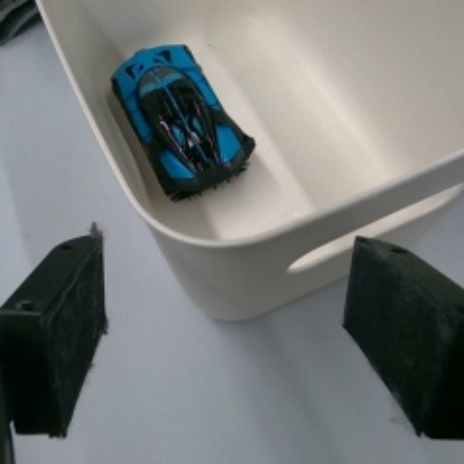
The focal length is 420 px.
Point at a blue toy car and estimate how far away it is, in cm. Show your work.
Pixel: (182, 120)
Opposite edges: (140, 138), (216, 99)
Size in pixels = sqrt((216 - 140)**2 + (138 - 99)**2) = 85 px
Physical size ~ 6.1 cm
Depth = focal length * physical size / size in pixels = 420 * 6.1 / 85 = 30.1 cm
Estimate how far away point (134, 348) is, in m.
0.266
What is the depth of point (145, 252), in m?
0.294
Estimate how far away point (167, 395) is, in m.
0.252
